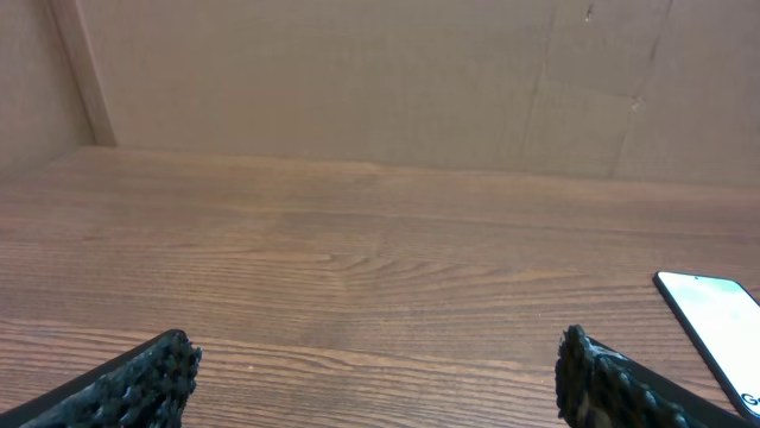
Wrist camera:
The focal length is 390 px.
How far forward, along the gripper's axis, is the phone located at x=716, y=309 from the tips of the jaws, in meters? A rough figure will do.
Estimated 0.20 meters.
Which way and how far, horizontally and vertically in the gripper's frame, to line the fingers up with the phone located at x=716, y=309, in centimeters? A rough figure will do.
The gripper should go 30 centimeters right and 15 centimeters down.
